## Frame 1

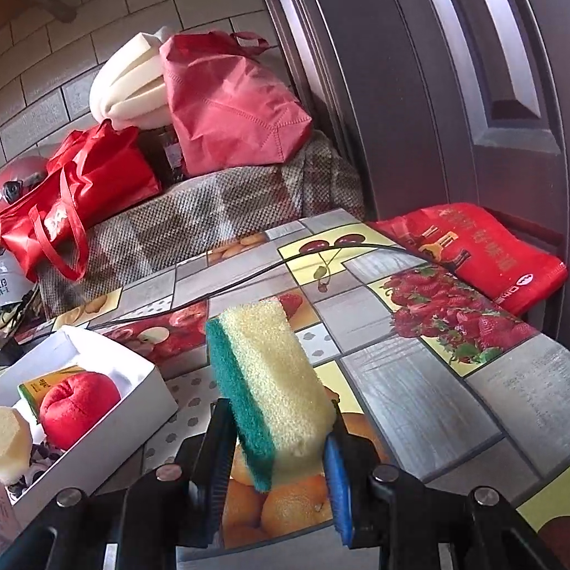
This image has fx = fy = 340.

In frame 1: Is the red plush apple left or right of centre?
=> left
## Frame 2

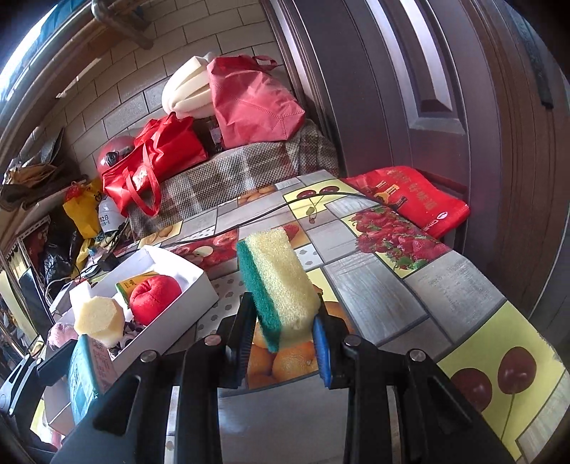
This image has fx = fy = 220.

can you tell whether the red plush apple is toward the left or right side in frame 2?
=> left
